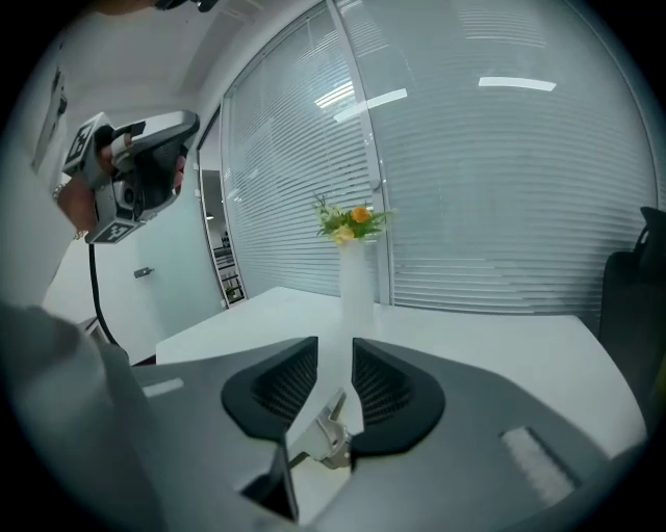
Calculate the distance from point 296,121 to point 429,297. Report lengths in centimetres. Answer: 85.0
Depth to point 429,297, please. Report lengths in centimetres. Answer: 43.4
Of point 296,121 and point 242,130, is the latter farther from the camera? Answer: Yes.
Measure point 331,210 to point 427,338, straight line. Report lengths in centimetres. Answer: 38.7
depth from camera for point 427,338
Report lengths in centimetres. Answer: 31.7
Do you think point 381,298 or point 331,210 is closer to the camera? Answer: point 331,210
What depth would a depth sensor at the camera report for point 425,347? Report lengths in centimetres. Answer: 29.3
